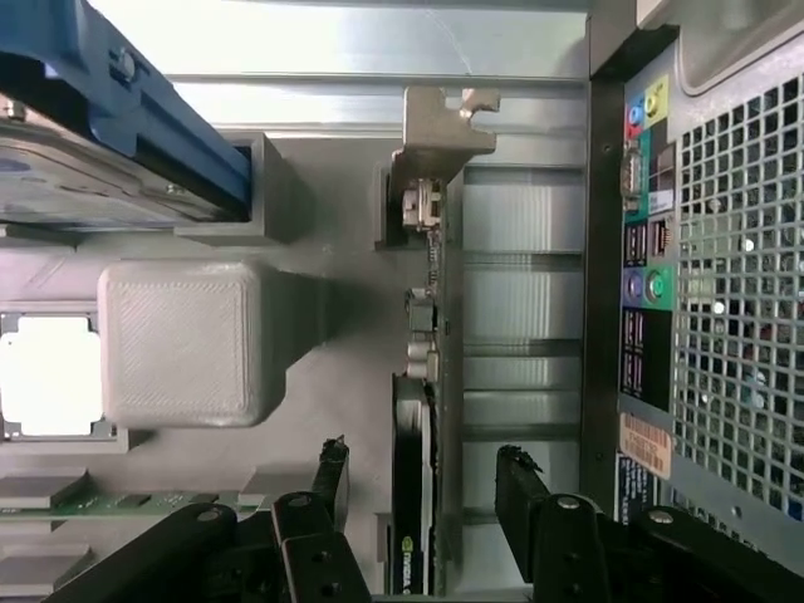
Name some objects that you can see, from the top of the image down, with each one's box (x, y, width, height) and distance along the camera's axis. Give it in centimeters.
1. blue hard drive caddy: [0, 0, 251, 225]; 7.5 cm
2. gray plastic block: [0, 467, 88, 42]; 20.5 cm
3. gray plastic block: [0, 544, 90, 53]; 20.8 cm

